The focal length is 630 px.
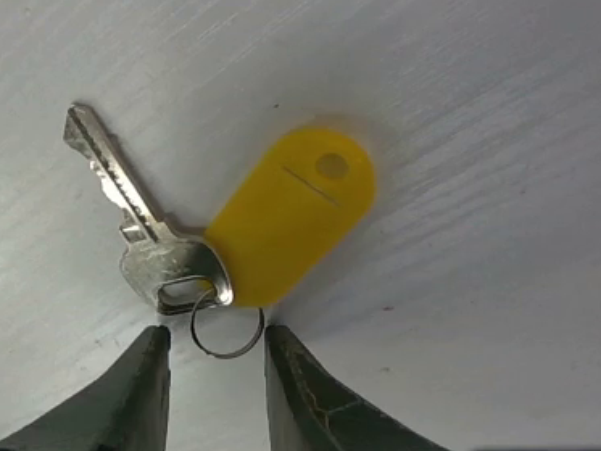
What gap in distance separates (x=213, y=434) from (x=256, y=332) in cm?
4.6

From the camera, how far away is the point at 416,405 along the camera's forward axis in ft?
0.539

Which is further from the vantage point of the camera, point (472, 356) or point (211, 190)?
point (472, 356)

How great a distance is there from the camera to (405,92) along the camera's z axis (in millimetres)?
114

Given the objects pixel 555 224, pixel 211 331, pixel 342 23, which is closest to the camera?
pixel 342 23

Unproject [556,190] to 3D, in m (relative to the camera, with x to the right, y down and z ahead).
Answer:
(0.048, -0.006, 0.125)

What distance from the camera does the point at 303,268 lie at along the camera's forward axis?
0.435ft

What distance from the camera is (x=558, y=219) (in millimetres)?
129

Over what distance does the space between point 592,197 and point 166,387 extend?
92mm

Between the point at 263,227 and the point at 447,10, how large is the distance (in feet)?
0.165

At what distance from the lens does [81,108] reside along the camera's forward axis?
11.5 cm

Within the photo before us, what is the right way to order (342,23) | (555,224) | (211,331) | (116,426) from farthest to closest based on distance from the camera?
(211,331) → (555,224) → (342,23) → (116,426)

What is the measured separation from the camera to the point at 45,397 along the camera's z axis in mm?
168

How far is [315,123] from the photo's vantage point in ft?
0.385

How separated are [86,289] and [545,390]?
114mm

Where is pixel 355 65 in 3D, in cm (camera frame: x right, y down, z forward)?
(0.9, -2.7, 11.1)

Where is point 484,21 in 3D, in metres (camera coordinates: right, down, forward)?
(0.029, -0.032, 0.106)

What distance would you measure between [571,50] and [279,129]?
1.95 inches

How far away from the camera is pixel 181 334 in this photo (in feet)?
0.495

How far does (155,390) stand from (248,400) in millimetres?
61

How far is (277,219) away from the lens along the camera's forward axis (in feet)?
0.408

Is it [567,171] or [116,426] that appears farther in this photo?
[567,171]

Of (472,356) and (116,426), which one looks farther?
(472,356)
